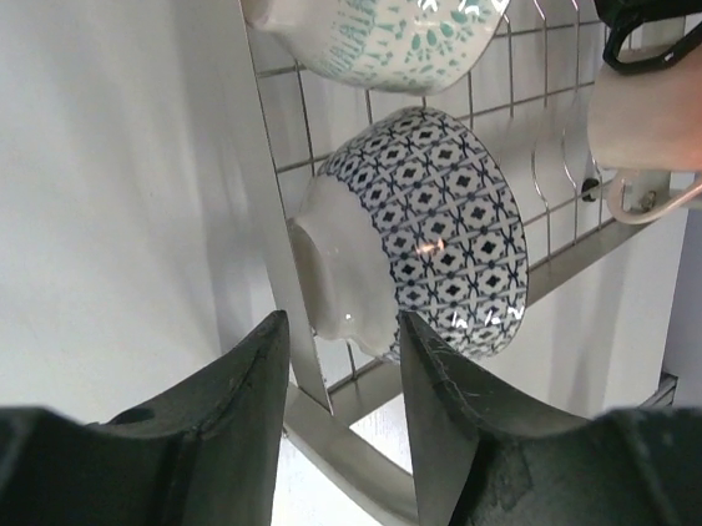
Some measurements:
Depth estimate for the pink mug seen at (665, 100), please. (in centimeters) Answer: I'd say 31.4 centimeters.
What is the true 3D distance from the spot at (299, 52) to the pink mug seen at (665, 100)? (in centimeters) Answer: The distance is about 27.1 centimeters.
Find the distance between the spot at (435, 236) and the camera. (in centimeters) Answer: Roughly 16.3 centimeters from the viewpoint.
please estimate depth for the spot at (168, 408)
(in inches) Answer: Close to 3.1 inches.
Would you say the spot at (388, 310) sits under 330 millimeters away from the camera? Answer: Yes.
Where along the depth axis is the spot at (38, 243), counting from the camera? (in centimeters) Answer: I'd say 20.5 centimeters.
